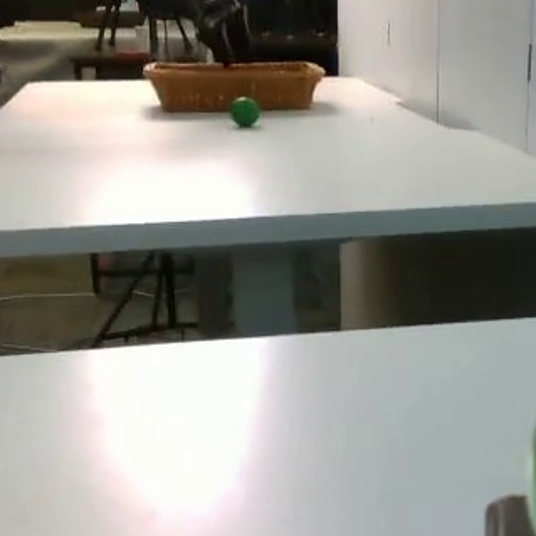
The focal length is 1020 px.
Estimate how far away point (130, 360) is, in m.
0.592
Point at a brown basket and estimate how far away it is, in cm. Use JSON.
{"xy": [187, 86], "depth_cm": 166.2}
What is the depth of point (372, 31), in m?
2.014
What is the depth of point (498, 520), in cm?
10.8
